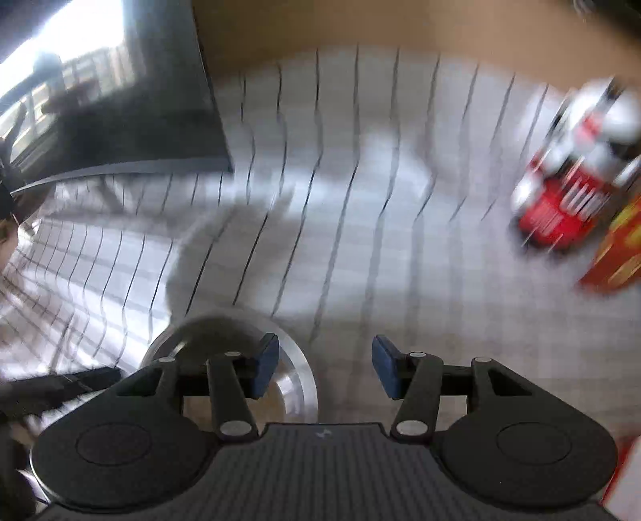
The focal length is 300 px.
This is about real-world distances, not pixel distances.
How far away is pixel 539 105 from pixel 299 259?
1.223 feet

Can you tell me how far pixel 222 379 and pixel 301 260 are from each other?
276 mm

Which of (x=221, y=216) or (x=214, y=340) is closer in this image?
(x=214, y=340)

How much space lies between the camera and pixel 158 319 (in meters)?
0.290

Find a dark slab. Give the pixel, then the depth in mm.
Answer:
(132, 100), 238 mm

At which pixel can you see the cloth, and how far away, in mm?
[361, 241], 358 mm

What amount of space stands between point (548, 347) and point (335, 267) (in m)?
0.275

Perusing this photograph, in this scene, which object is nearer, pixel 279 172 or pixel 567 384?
pixel 567 384

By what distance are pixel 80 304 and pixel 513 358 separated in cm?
56.4

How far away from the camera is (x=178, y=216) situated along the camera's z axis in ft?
1.139

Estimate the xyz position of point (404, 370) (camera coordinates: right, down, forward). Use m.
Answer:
(0.027, 0.034, 0.095)

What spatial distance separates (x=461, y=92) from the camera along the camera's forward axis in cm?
29.6

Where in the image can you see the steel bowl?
(293, 373)

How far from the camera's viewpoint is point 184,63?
0.658 feet

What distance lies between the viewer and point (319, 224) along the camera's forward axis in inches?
14.72

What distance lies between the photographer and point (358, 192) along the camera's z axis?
1.162 feet

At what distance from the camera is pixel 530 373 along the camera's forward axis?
10.09 inches

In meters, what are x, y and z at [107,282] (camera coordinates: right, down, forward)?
(-0.283, 0.016, 0.313)

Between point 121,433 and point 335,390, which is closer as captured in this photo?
point 121,433

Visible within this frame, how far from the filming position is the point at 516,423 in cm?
4.9
